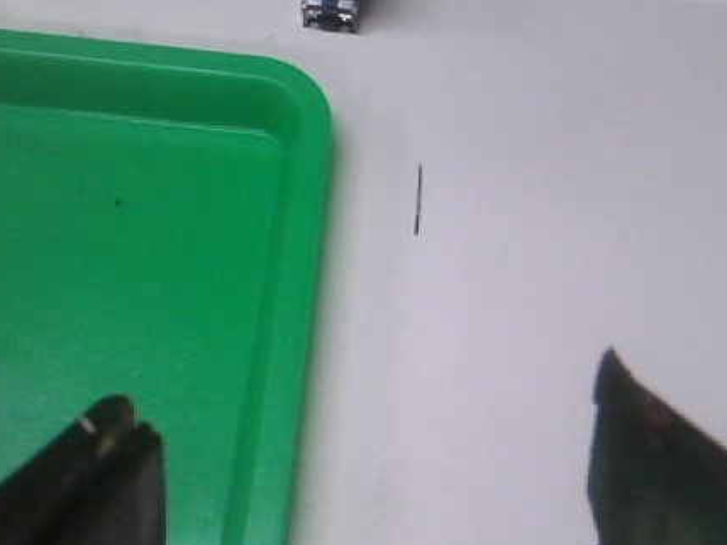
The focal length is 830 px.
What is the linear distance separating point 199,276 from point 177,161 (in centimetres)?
6.2

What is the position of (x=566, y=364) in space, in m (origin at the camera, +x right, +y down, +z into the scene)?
(0.087, 0.039, 0.362)

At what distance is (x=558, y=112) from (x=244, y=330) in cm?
19.3

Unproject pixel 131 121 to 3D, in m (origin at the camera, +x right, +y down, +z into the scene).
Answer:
(-0.112, -0.073, 0.398)

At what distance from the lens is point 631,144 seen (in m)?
0.413

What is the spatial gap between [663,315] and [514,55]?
15.5cm

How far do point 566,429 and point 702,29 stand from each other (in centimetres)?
24.0

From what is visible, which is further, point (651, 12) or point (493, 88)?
point (651, 12)

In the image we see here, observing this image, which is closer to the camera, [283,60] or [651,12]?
[283,60]

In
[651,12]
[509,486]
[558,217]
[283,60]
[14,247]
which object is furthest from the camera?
[651,12]

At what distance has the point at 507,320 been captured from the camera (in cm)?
36.9

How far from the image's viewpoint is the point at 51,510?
84mm

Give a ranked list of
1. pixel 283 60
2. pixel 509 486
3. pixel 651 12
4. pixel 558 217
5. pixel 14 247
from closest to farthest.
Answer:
pixel 509 486, pixel 14 247, pixel 558 217, pixel 283 60, pixel 651 12

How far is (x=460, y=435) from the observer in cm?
34.5

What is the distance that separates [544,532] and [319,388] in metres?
0.104

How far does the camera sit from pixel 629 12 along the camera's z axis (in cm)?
45.0

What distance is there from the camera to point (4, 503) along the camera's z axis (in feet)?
0.278

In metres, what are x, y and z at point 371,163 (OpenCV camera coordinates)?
(0.004, -0.053, 0.398)

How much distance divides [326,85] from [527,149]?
10.6cm

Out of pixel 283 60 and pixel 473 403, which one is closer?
pixel 473 403

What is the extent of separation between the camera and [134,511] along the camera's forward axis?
0.347ft

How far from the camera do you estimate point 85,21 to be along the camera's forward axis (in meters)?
0.425

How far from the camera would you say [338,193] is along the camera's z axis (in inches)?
15.34
